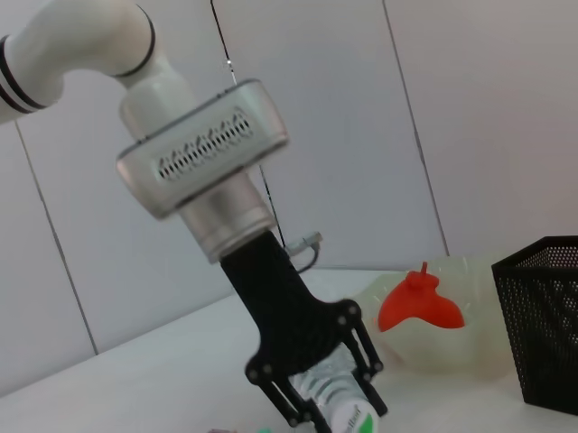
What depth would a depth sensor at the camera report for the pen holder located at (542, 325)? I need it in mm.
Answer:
379 millimetres
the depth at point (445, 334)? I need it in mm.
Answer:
463 millimetres
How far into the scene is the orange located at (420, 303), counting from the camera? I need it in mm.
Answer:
551 millimetres
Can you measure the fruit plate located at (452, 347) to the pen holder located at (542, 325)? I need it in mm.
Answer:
108 millimetres
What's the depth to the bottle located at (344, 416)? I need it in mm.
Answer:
388 millimetres
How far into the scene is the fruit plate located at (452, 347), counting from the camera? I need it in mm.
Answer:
475 millimetres
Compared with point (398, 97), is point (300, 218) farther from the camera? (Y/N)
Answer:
Y
